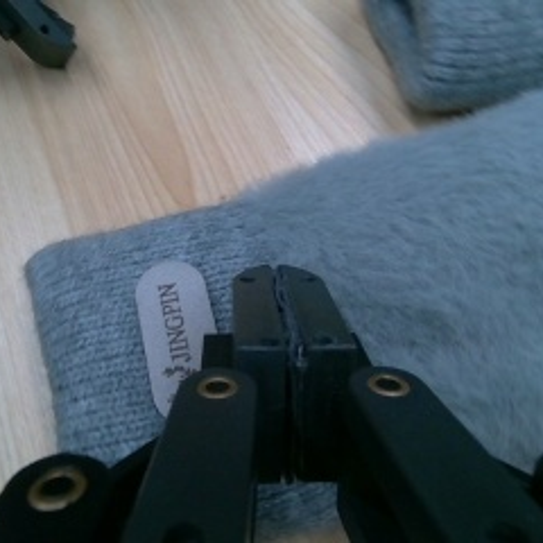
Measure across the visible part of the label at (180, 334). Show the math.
Physical span ≈ 1.7 cm
Opposite edges: (144, 341), (215, 329)
Span in pixels = √((215 − 144)² + (341 − 329)²) = 72 px
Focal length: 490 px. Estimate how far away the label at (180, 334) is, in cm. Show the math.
Distance from the camera = focal length × physical span / span in pixels = 490 × 1.7 / 72 = 11.6 cm
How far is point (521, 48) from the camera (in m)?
0.147
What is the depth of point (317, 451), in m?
0.077
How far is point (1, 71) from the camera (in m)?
0.195
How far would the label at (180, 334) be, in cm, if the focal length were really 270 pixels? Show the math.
Distance from the camera = focal length × physical span / span in pixels = 270 × 1.7 / 72 = 6.4 cm
